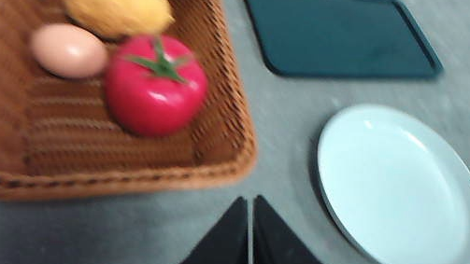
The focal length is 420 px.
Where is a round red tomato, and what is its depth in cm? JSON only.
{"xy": [155, 84], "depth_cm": 31.0}
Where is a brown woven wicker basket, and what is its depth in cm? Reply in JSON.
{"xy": [226, 127], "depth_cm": 34.7}
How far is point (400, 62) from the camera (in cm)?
56.2
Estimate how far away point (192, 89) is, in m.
0.323
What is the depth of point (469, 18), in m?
0.711
